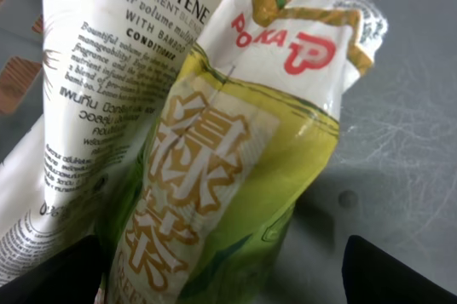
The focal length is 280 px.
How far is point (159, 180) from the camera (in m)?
0.07
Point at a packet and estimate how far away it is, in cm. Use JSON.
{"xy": [240, 141], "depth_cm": 5.7}
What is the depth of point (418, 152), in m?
0.10
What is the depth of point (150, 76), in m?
0.08
